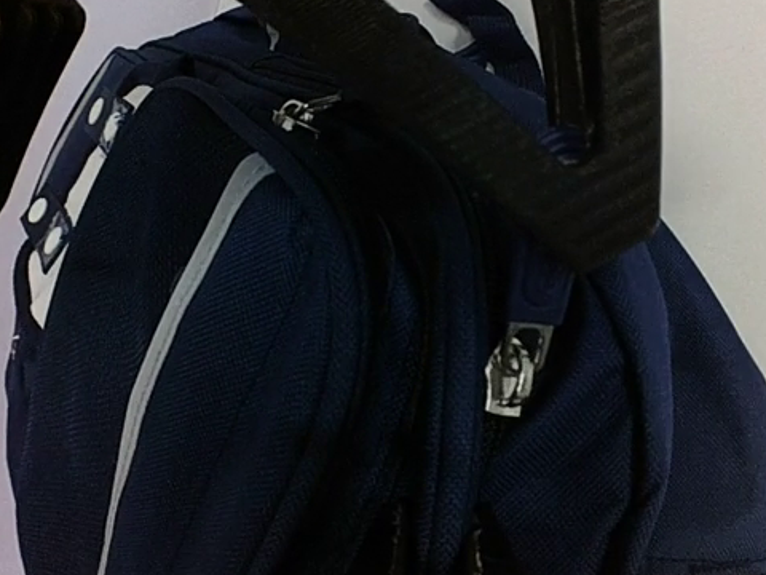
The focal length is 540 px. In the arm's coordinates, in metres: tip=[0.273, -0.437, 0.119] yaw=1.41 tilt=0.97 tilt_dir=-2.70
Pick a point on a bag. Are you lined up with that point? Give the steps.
Bag: pixel (275, 433)
Spot straight below the gripper: (646, 457)
Error right in the picture ~ -0.022 m
Error up in the picture ~ 0.016 m
Picture right, in the arm's axes = (cos(yaw), sin(yaw)) = (cos(1.41), sin(1.41)) = (0.160, 0.987)
Picture up, in the arm's axes = (-sin(yaw), cos(yaw)) = (-0.987, 0.160)
Move = error right * picture right + error up * picture up = -0.022 * (0.160, 0.987) + 0.016 * (-0.987, 0.160) = (-0.019, -0.019) m
New position = tip + move = (0.273, -0.437) + (-0.019, -0.019) = (0.254, -0.456) m
Length of the move = sqrt((-0.019)**2 + (-0.019)**2) = 0.027 m
Lined up (within 0.02 m)? 0.027 >= 0.02, so no
